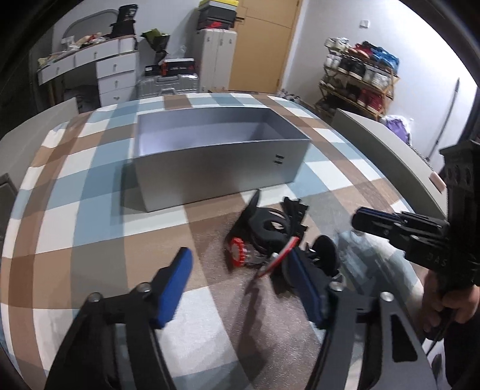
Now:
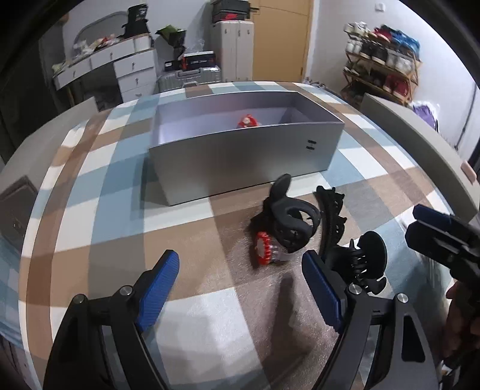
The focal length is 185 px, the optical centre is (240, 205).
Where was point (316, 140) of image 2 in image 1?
[283, 155]
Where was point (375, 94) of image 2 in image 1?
[348, 108]
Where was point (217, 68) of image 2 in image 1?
[195, 76]
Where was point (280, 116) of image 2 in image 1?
[253, 131]
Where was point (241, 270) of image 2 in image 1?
[214, 271]
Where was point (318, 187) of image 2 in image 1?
[284, 197]
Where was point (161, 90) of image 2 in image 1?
[139, 95]
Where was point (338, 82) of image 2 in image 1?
[313, 95]
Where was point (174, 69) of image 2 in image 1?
[154, 74]
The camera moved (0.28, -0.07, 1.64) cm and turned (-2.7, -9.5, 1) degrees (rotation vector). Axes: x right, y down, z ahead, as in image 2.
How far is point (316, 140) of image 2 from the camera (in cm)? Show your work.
Match in image 1: (283, 155)
Lens distortion: too large to triangulate
Depth by eye ≈ 15.8 cm
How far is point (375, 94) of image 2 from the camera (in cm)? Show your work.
Match in image 1: (348, 108)
Lens distortion: too large to triangulate
Depth by eye ≈ 99.8 cm
